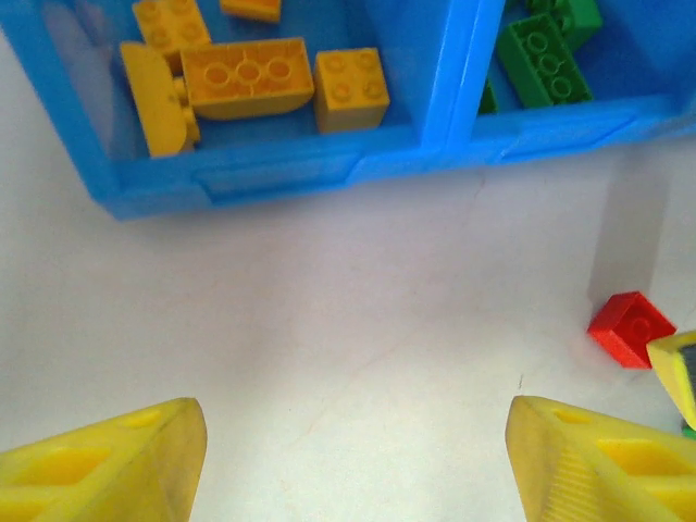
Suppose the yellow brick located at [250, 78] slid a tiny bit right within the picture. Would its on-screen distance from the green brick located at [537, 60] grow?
no
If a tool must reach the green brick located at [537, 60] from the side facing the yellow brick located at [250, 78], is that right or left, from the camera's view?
left
